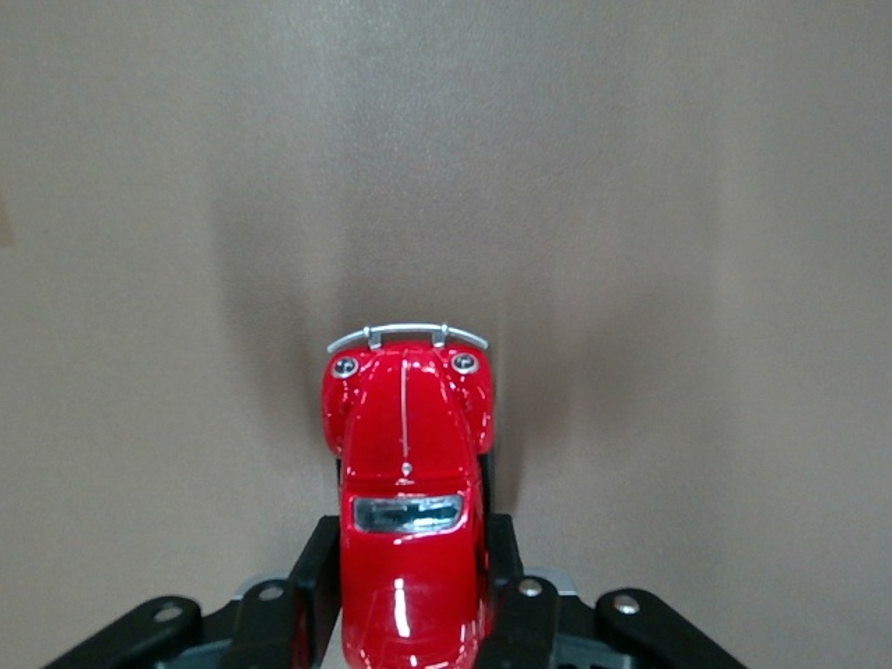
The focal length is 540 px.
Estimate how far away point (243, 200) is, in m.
0.14
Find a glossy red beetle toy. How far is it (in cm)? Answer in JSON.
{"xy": [407, 403], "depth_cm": 13.1}
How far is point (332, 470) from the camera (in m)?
0.16
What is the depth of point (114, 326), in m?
0.15
